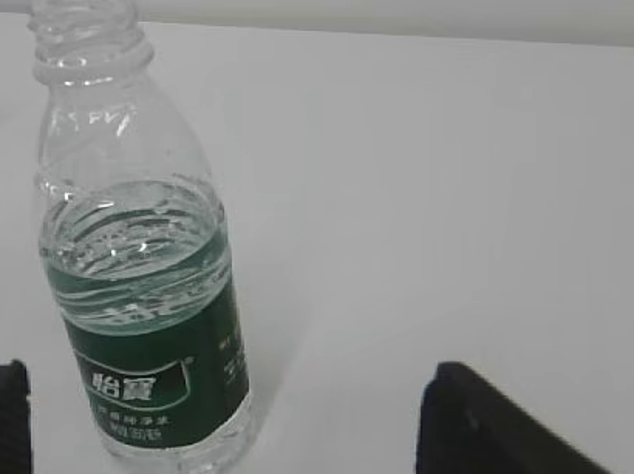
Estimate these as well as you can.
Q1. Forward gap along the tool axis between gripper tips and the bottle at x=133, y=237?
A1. 10.0 centimetres

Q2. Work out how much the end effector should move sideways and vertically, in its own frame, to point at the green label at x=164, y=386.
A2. left 1.6 centimetres, down 7.3 centimetres

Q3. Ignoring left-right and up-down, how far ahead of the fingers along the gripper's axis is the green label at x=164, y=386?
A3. 10.2 centimetres

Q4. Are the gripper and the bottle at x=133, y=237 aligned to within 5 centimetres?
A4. yes

